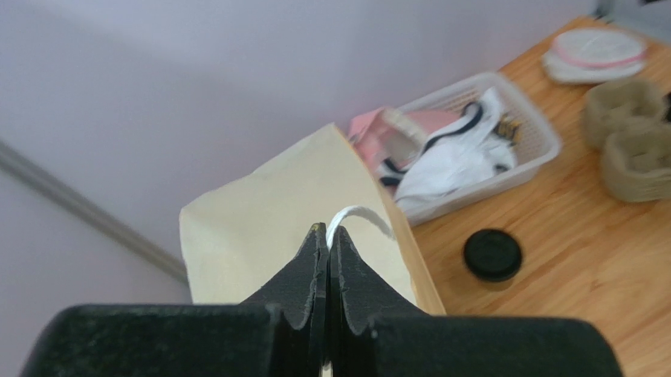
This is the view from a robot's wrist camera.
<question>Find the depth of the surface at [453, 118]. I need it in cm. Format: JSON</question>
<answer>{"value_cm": 81.1}</answer>
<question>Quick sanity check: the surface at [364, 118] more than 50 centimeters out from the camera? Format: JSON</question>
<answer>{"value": true}</answer>
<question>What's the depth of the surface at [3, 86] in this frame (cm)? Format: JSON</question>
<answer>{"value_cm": 51.6}</answer>
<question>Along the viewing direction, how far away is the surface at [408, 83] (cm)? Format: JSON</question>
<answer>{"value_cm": 84.6}</answer>
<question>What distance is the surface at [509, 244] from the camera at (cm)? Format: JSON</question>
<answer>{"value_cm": 59.5}</answer>
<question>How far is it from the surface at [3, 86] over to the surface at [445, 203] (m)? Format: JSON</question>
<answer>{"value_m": 0.680}</answer>
